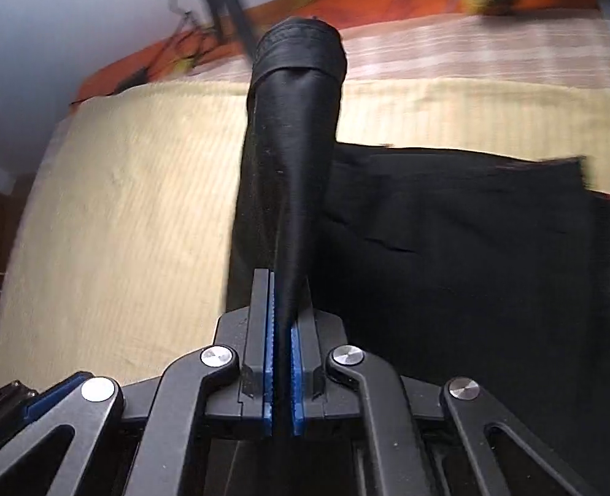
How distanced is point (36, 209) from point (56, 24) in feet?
0.92

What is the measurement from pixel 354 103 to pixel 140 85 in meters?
0.29

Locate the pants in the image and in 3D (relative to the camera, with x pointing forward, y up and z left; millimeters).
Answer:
(293, 165), at (112, 25, 4)

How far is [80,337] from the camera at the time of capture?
0.34 metres

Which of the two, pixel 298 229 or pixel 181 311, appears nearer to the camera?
pixel 298 229

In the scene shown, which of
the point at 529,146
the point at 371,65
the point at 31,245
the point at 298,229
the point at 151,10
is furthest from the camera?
the point at 31,245

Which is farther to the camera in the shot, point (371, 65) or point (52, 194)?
point (52, 194)

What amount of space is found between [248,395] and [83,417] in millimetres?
34

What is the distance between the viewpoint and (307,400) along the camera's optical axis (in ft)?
0.24

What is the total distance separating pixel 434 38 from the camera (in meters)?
0.24

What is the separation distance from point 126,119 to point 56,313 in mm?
251

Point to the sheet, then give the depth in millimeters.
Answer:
[124,215], 350 millimeters

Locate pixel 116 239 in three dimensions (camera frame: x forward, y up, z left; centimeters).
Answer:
(34.8, 0.4, 18.8)

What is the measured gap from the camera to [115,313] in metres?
0.32

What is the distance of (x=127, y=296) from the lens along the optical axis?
318 mm

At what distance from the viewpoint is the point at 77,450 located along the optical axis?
0.05 m

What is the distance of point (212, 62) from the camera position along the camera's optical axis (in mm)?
350

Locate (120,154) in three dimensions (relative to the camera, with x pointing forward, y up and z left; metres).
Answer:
(0.384, 0.101, 0.209)

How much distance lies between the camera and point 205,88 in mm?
341
